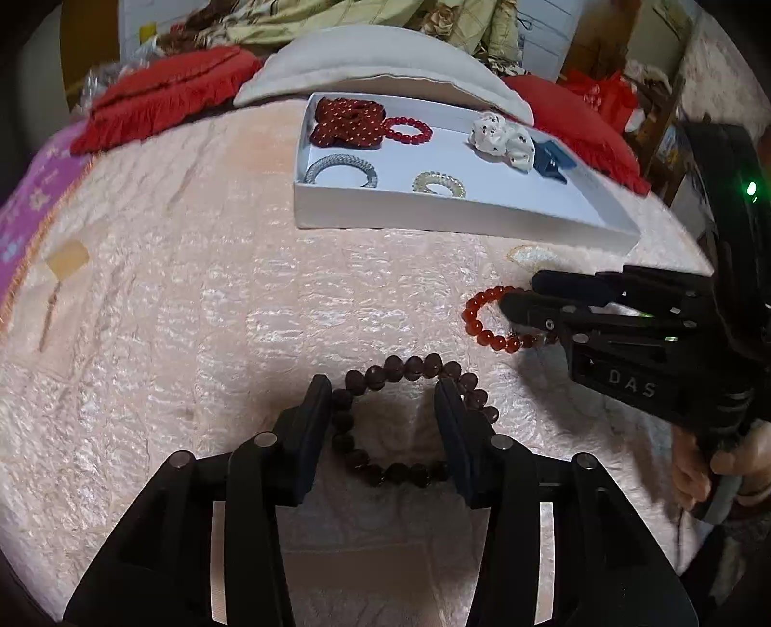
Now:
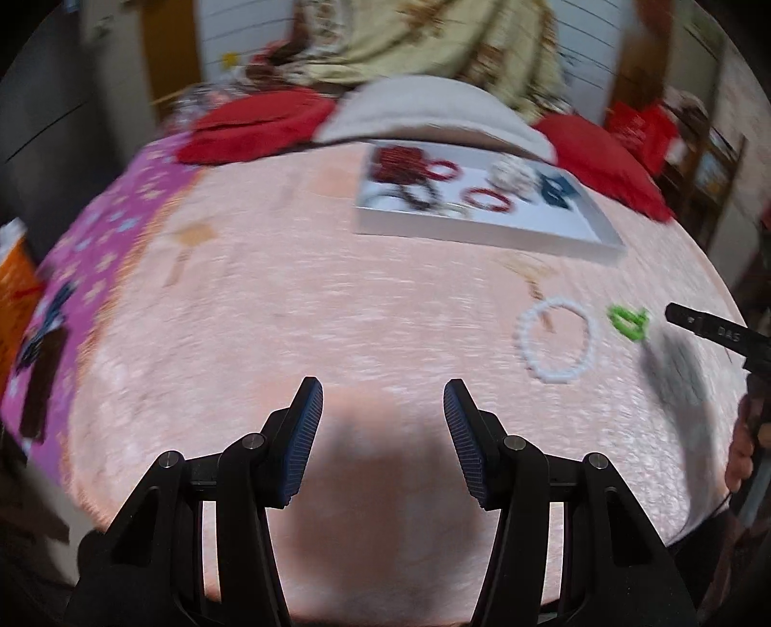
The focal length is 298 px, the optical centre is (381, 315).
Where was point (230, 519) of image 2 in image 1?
on the gripper
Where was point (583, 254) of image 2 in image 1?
[602, 244]
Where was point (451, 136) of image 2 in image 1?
[411, 89]
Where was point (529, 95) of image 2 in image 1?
[482, 58]
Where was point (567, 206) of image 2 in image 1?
[564, 179]
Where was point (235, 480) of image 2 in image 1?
on the gripper
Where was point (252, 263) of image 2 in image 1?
[133, 303]
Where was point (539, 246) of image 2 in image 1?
[560, 236]
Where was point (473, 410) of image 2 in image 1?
on the gripper
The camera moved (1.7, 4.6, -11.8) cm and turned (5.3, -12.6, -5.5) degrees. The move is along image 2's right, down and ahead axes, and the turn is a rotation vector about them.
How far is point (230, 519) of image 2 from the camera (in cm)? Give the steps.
In image 1: it moves with the camera, so can't triangulate
Estimated depth ≈ 4.8 cm
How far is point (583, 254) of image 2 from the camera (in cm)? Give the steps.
In image 1: (602, 244)
Lens distortion: too large to triangulate
Estimated depth ≈ 29.0 cm
